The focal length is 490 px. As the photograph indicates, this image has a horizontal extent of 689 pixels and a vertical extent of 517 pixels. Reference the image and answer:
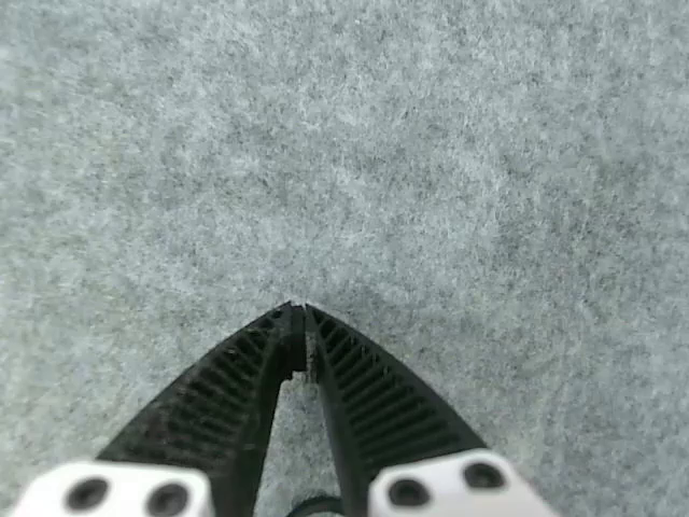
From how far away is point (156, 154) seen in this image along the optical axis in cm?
15.0

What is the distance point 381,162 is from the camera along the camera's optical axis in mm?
151

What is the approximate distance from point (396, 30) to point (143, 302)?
0.114m

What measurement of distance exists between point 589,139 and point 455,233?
0.052m

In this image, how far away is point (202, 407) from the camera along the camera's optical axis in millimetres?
94

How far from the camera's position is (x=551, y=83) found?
0.154 metres

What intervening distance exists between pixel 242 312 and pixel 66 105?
83 millimetres

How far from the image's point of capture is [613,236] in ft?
0.499

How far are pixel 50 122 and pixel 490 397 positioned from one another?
0.517 feet

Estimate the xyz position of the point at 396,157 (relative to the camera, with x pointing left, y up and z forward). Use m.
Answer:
(-0.018, 0.029, 0.151)

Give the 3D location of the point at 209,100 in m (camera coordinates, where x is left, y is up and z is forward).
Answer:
(0.040, 0.046, 0.151)

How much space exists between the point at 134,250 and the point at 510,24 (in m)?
0.136

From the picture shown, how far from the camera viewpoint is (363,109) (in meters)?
0.152

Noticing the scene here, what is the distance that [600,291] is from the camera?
0.151m

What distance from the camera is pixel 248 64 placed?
0.152 m

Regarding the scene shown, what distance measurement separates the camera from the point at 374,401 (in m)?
0.097

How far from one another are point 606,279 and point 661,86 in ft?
0.211

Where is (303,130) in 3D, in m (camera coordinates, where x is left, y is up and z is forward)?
(0.011, 0.037, 0.151)
